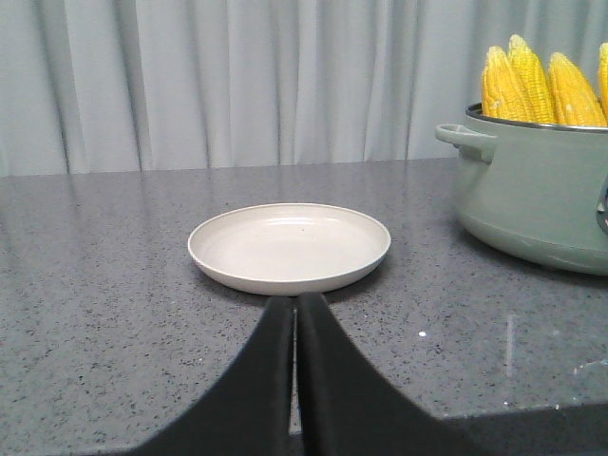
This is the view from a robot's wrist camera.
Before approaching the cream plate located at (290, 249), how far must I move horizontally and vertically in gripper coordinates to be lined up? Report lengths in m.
In the gripper frame, pointing the fingers straight at the cream plate located at (290, 249) calls for a shift of 0.002 m to the right and 0.146 m down.
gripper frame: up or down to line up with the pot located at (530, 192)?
In the gripper's own frame, the vertical direction toward the pot located at (530, 192) is down.
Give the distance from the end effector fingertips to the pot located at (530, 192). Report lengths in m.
About 0.358 m from the pot located at (530, 192).
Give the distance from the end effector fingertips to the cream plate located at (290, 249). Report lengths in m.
About 0.365 m from the cream plate located at (290, 249).
